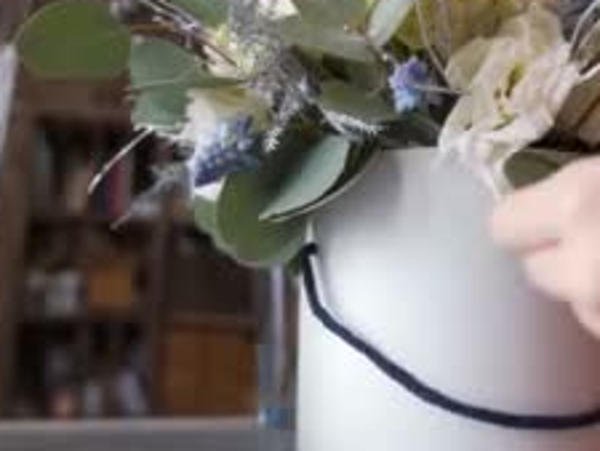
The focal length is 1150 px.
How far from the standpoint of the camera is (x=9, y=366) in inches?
137

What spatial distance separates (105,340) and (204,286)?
0.35 m

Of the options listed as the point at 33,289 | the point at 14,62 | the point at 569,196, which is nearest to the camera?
the point at 569,196

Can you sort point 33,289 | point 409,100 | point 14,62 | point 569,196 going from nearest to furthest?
point 569,196 < point 409,100 < point 14,62 < point 33,289

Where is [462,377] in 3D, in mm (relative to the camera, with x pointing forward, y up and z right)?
(516, -68, 73)

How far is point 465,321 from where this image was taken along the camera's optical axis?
518mm

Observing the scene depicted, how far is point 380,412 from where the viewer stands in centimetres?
53

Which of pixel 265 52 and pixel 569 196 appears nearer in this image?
pixel 569 196

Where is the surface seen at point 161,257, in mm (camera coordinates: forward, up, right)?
(3666, -98, -432)

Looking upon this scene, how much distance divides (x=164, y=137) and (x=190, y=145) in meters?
0.02

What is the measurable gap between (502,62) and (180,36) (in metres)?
0.17

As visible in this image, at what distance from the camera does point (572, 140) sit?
528 mm

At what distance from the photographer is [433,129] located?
0.53 meters

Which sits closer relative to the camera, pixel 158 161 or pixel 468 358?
pixel 468 358

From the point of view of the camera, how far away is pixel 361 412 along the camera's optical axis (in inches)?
21.2

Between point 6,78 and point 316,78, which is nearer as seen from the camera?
point 316,78

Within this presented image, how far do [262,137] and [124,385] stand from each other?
3.22m

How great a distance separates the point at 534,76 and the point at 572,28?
8 cm

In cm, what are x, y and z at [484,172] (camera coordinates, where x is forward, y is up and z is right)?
(50, 2, 8)

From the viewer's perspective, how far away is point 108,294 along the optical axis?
12.0ft

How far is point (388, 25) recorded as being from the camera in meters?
0.50

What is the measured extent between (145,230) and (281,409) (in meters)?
2.93

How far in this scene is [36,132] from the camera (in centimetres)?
359
